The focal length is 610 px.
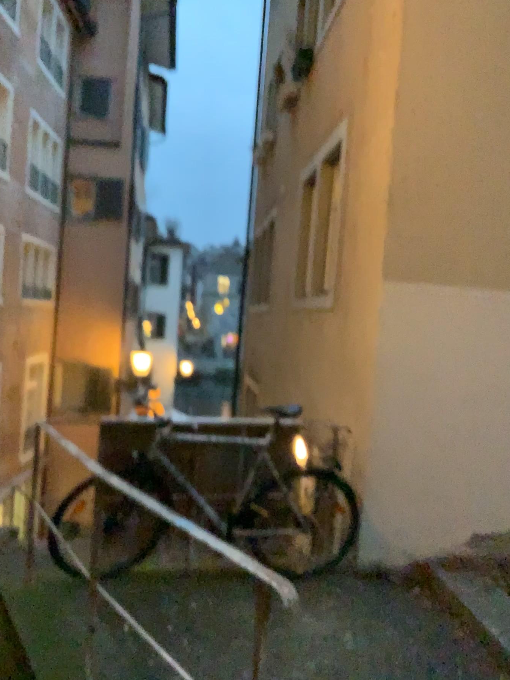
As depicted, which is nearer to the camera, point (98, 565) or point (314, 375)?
point (98, 565)

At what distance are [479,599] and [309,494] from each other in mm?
1091

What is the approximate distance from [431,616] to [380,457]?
933 millimetres

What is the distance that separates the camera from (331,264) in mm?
4861

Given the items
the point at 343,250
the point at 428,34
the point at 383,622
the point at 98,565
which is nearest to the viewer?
the point at 383,622

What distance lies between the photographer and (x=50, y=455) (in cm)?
329

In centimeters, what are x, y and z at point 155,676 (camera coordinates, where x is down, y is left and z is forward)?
(144, 43, 262)

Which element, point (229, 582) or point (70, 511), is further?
point (229, 582)

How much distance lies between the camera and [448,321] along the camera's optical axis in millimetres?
3838

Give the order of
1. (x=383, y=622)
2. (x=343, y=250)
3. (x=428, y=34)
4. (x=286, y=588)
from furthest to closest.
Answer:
1. (x=343, y=250)
2. (x=428, y=34)
3. (x=383, y=622)
4. (x=286, y=588)

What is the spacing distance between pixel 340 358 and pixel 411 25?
7.34 feet

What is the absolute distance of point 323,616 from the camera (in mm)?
3225

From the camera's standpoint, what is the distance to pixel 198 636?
295cm

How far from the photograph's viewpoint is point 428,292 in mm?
3817

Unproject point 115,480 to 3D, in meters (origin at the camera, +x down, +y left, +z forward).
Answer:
(0.55, 0.55, 2.41)

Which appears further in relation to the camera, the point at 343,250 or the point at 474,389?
the point at 343,250

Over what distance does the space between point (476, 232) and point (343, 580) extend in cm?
228

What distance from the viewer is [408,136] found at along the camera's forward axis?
3.78 meters

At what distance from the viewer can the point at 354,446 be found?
158 inches

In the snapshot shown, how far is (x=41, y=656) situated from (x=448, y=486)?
2495mm

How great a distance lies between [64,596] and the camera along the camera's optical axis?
3.17 meters

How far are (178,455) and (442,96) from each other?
108 inches

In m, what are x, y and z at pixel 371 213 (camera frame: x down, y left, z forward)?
(-0.83, -0.77, 4.03)
